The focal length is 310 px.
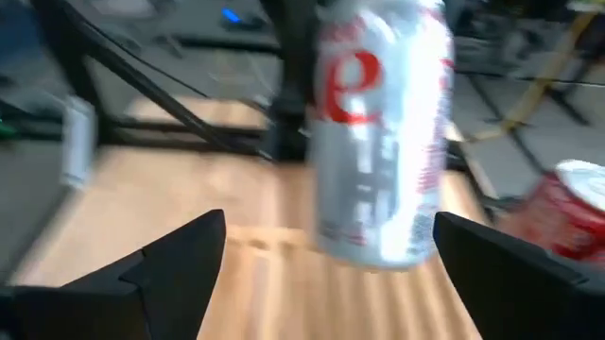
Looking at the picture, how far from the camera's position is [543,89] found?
2787mm

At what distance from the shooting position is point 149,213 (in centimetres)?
49.9

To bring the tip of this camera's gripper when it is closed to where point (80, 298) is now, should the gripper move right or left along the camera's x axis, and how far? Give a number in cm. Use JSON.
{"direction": "left", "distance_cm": 4.5}

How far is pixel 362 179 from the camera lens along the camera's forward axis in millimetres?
148

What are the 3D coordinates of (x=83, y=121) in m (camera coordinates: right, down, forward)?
(-0.393, -0.085, 0.527)

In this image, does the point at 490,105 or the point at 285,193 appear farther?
the point at 490,105

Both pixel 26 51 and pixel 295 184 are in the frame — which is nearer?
pixel 295 184

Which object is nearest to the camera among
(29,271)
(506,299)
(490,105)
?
(506,299)

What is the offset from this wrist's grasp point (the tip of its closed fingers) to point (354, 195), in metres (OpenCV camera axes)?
(0.012, -0.006, 0.042)

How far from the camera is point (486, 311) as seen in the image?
0.081 metres

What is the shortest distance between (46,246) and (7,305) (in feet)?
1.781

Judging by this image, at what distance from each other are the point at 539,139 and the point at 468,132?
548mm

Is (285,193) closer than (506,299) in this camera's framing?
No

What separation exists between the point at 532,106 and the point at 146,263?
10.523 feet

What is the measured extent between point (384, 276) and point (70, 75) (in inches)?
21.99

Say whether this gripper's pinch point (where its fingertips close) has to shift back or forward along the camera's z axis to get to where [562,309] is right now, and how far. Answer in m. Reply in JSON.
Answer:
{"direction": "back", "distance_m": 0.049}

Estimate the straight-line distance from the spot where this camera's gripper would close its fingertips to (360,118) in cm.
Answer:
5.4

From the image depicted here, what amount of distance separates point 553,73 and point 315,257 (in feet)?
11.293

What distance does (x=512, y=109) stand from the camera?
249.8 cm

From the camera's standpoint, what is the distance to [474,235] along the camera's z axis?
85mm

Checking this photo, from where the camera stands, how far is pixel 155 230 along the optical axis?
478mm

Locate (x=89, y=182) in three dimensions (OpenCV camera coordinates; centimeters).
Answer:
(-38.5, 2.2, 53.1)

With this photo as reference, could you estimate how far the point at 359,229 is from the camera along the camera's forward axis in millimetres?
154

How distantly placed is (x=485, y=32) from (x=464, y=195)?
2.767 m

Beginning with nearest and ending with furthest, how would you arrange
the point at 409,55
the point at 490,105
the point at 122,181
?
the point at 409,55, the point at 122,181, the point at 490,105

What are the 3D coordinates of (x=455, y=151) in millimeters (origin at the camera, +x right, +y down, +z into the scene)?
(322, -41, 668)

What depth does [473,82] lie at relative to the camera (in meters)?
2.769
